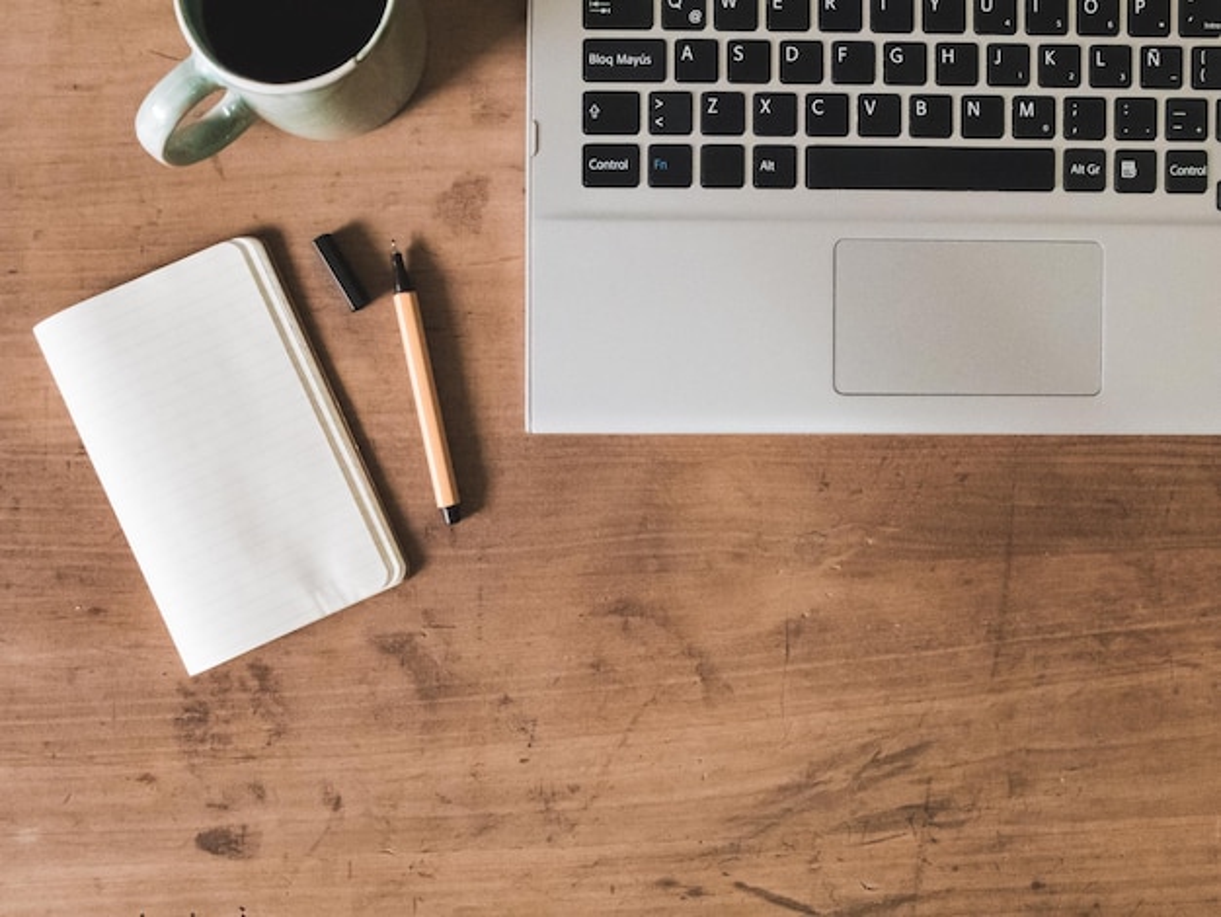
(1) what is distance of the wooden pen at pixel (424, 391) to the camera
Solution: The wooden pen at pixel (424, 391) sits about 66.6 cm away.
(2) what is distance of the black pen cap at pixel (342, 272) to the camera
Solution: The black pen cap at pixel (342, 272) sits about 66.4 cm away.
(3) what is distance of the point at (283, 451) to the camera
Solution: The point at (283, 451) sits about 66.9 cm away.
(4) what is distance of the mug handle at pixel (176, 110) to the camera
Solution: The mug handle at pixel (176, 110) sits about 58.7 cm away.
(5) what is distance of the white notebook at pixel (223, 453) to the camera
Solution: The white notebook at pixel (223, 453) sits about 66.8 cm away.
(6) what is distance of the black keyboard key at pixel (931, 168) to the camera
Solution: The black keyboard key at pixel (931, 168) sits about 62.4 cm away.
